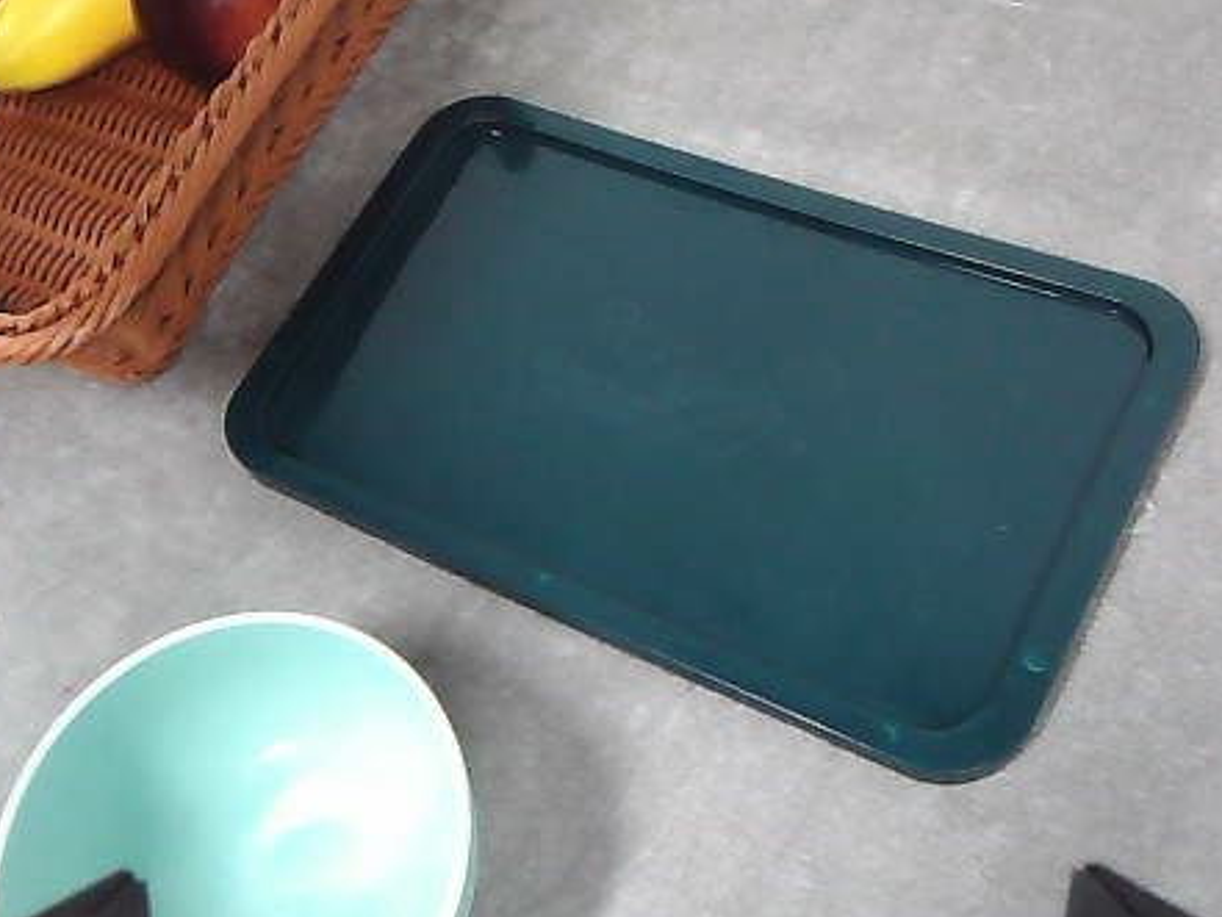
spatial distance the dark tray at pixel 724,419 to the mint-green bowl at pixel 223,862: 19.2 centimetres
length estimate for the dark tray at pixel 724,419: 27.0 centimetres
